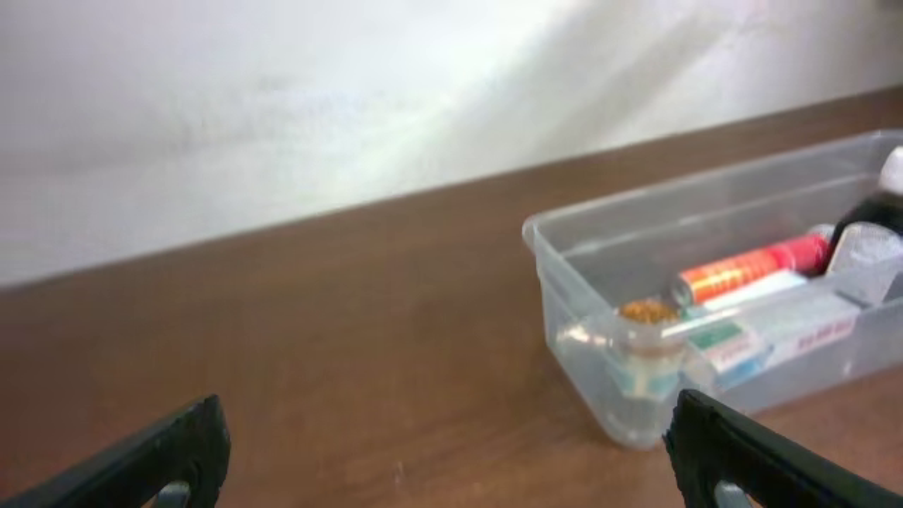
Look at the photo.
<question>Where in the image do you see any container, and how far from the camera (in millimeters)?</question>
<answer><579, 302>, 240 millimetres</answer>
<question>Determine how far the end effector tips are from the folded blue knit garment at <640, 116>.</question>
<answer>no folded blue knit garment visible</answer>
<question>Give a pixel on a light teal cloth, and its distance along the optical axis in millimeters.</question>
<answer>not visible</answer>
